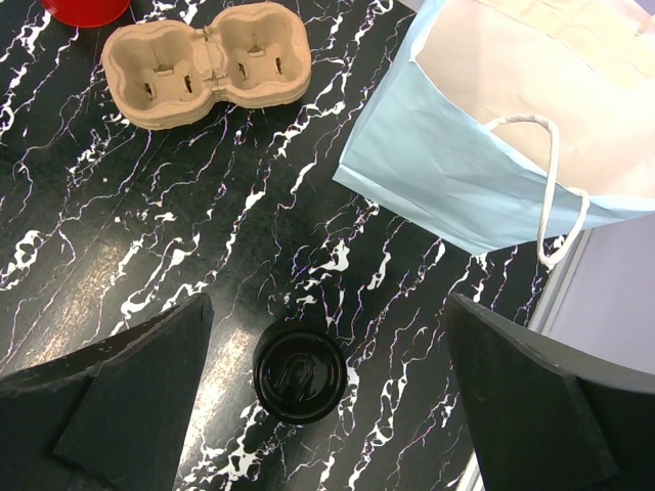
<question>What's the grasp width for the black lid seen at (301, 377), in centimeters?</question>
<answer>About 8.9 cm.</answer>
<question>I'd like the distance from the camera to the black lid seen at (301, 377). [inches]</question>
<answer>The depth is 15.6 in.</answer>
